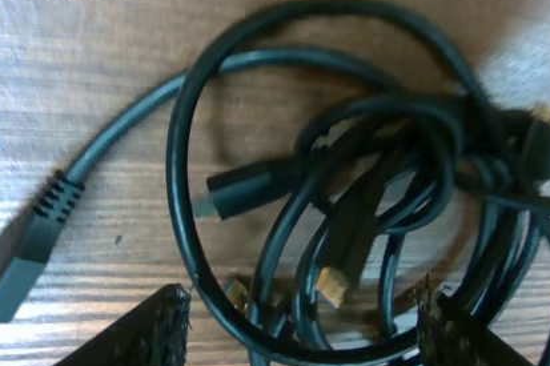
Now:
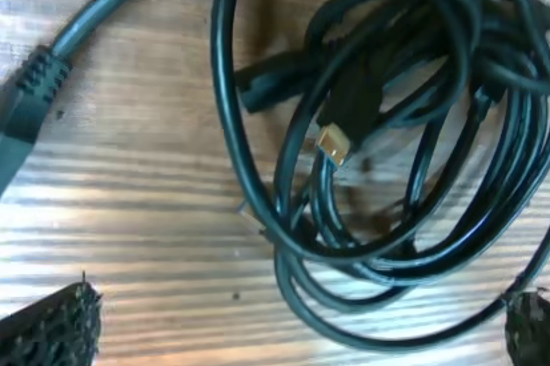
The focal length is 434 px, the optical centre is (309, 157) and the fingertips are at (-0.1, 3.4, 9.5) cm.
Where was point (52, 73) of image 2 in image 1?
[65, 197]
